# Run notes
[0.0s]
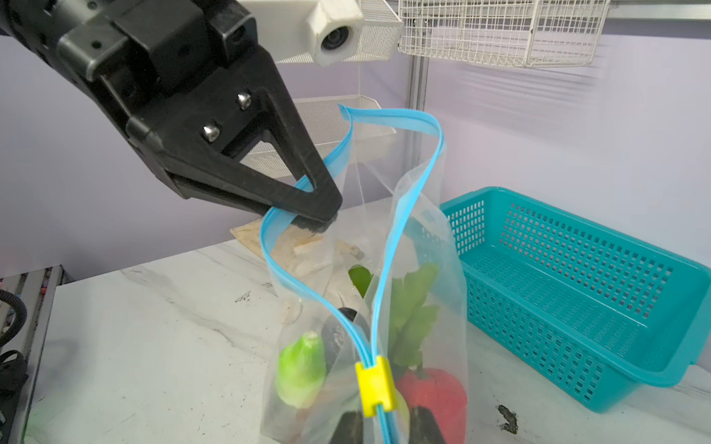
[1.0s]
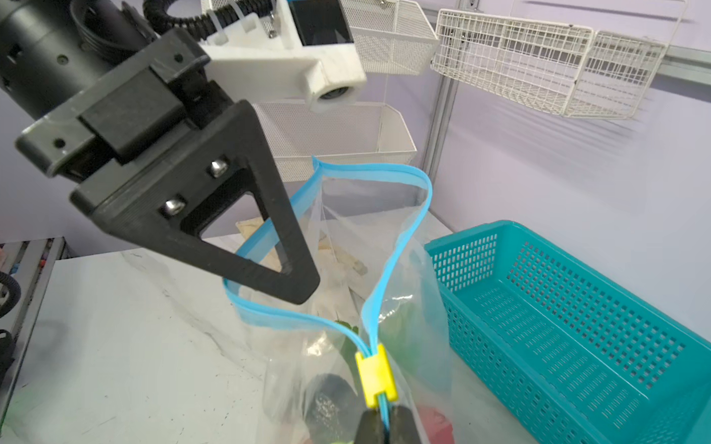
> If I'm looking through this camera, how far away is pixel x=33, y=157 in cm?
Approx. 11.2 cm.
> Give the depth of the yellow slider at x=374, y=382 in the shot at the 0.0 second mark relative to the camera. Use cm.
Approx. 8.2 cm.
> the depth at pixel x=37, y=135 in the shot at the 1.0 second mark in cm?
Approx. 11.2 cm.
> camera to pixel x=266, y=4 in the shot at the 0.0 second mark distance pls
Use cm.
Approx. 17.7 cm.
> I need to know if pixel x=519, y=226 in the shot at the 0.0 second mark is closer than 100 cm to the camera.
Yes.
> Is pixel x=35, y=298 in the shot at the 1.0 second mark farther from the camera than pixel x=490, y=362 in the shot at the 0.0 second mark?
Yes.
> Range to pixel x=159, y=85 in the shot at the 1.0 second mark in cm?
Approx. 12.4 cm.
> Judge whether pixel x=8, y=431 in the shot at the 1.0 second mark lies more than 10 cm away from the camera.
Yes.
